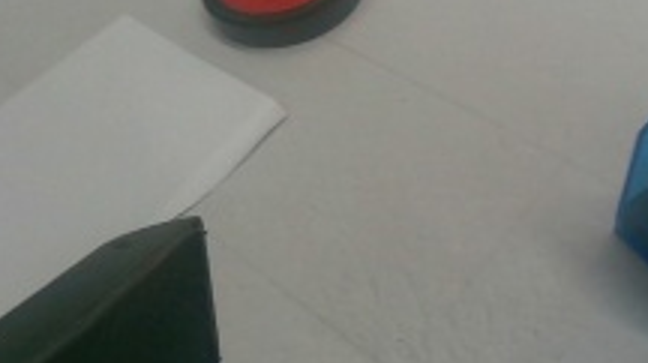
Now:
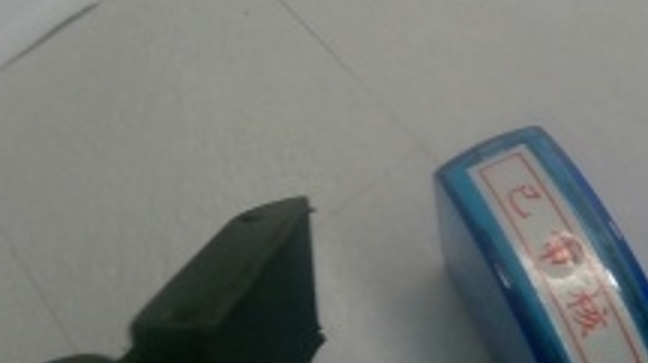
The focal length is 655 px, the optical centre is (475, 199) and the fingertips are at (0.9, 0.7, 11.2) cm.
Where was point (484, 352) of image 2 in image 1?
out of view
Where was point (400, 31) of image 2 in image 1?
[520, 90]
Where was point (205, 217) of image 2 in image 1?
[425, 241]
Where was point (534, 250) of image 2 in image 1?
out of view
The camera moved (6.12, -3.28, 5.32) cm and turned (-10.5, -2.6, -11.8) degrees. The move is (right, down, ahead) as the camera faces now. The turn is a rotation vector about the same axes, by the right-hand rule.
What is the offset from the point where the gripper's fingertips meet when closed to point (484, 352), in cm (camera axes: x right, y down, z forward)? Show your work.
Match in image 1: out of view, so can't triangulate
Depth by eye ≈ 14.4 cm
Right of the camera = (x − centre x) × depth / focal length = (484 − 475) × 14.4 / 655 = 0.2 cm
Down from the camera = (y − centre y) × depth / focal length = (352 − 199) × 14.4 / 655 = 3.4 cm
Offset = (right, down, depth) − fingertips = (0.2, 3.4, 14.4) − (0.9, 0.7, 11.2) = (-0.7, 2.7, 3.2) cm
Between the fingers? no
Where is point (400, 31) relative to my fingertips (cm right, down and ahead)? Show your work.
Match in image 1: (520, 90)
Lens distortion: small
With the camera's turn undone = (520, 90) rotated by (10.5, 2.6, 11.8) degrees = (588, -23)
Shift in x = 588 − 400 = 188 px
Pixels from centre = 588 − 475 = 113 px
Depth = (focal length × move right − pixels from centre × move ahead) / shift = (655 × 6.12 − 113 × 5.32) / 188 = (4008.6 − 601.16) / 188 = 3407.44 / 188 = 18.1 cm
Right of the camera = (x − centre x) × depth / focal length = (400 − 475) × 18.1 / 655 = -2.1 cm
Down from the camera = (y − centre y) × depth / focal length = (31 − 199) × 18.1 / 655 = -4.6 cm
Offset = (right, down, depth) − fingertips = (-2.1, -4.6, 18.1) − (0.9, 0.7, 11.2) = (-3.0, -5.3, 6.9) cm
Between the fingers? no
